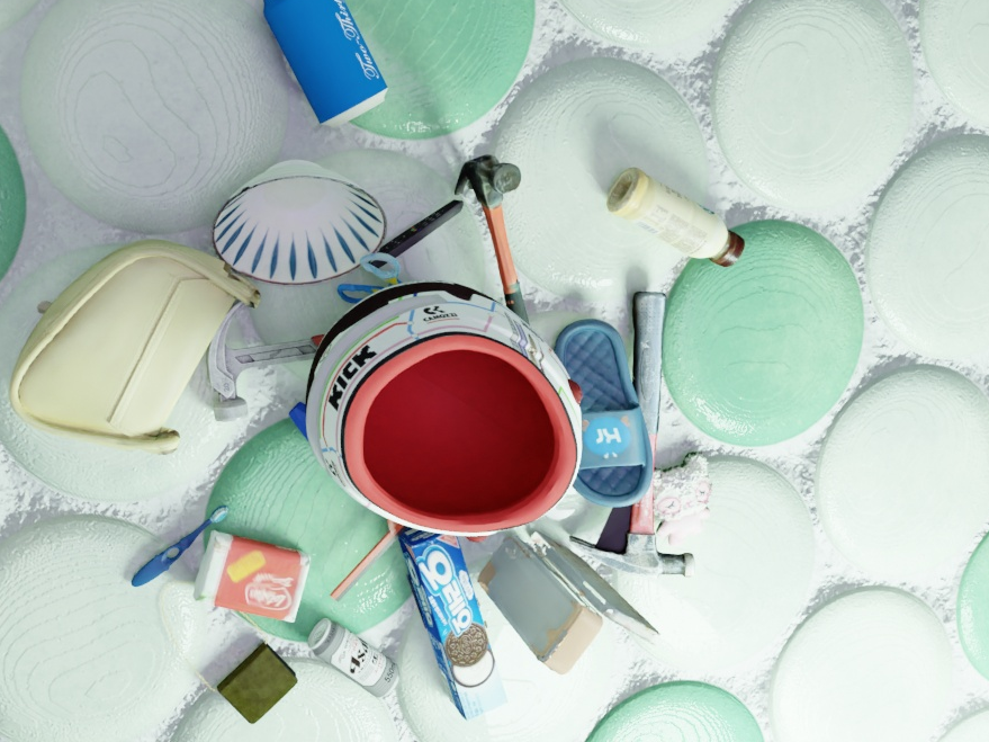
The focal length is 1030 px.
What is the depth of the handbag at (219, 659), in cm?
114.3
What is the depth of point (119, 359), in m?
0.998
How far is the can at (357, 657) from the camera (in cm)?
116.3
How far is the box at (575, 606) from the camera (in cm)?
111.3
